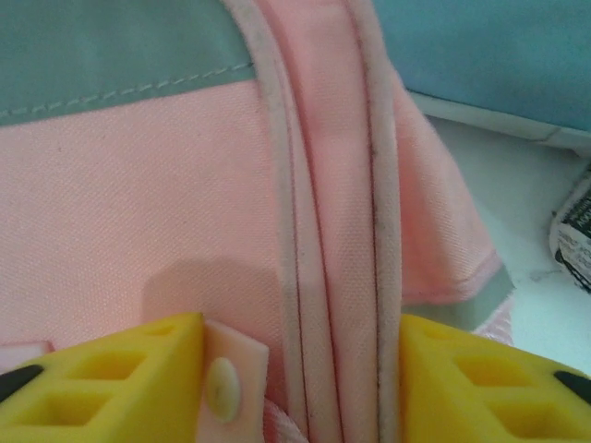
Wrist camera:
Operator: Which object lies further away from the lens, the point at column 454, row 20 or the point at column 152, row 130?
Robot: The point at column 454, row 20 is further away.
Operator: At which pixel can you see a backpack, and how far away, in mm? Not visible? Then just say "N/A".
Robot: column 337, row 277, 80 millimeters
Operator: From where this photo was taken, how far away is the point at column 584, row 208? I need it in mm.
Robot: About 180 millimeters from the camera.
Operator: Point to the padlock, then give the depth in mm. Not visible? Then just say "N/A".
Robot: N/A
